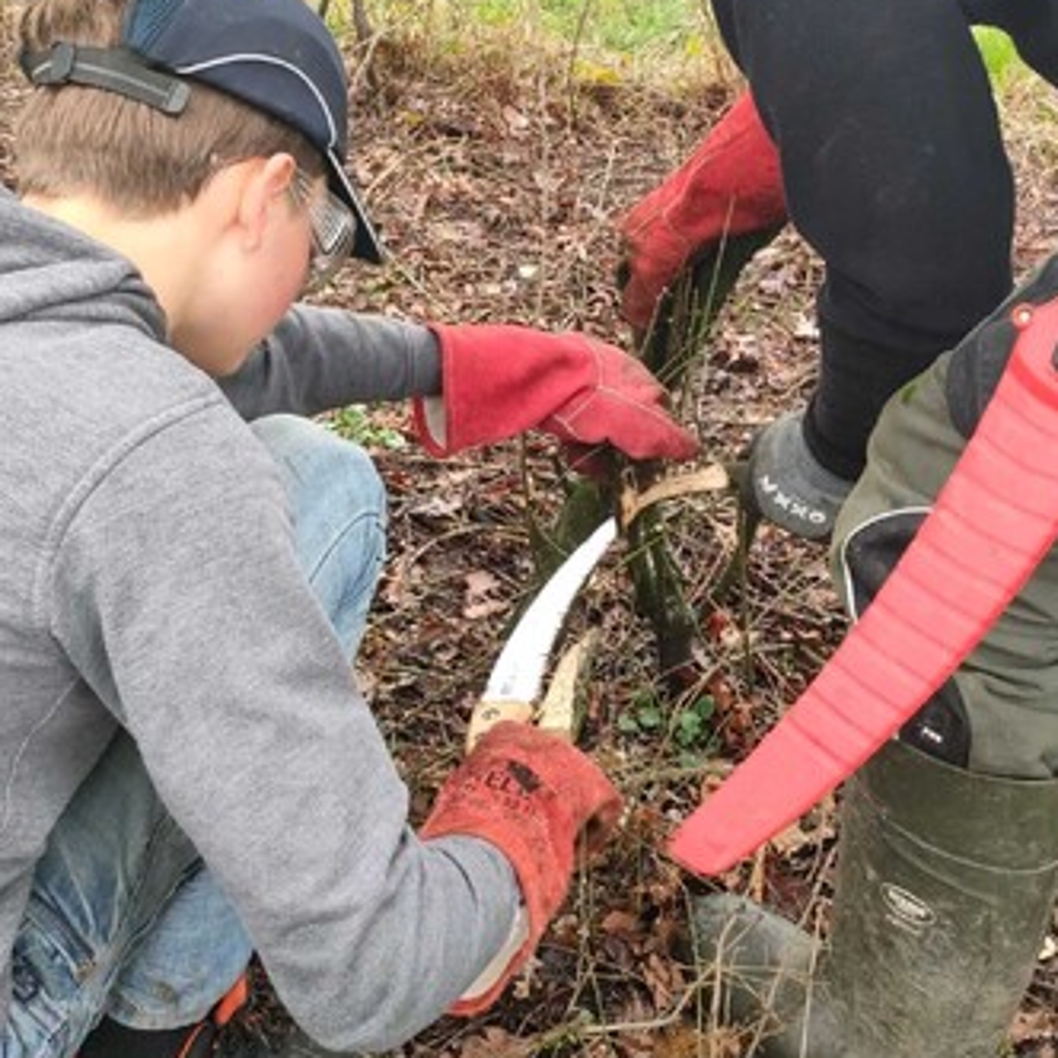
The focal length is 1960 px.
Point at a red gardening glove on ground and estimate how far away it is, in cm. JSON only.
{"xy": [527, 820], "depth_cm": 108.1}
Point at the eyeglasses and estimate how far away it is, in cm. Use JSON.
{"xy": [323, 231], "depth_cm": 113.8}
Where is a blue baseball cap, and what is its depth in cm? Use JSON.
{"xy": [208, 43], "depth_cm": 103.6}
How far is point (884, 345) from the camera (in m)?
1.130
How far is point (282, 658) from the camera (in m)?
0.904
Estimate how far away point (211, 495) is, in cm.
89.8
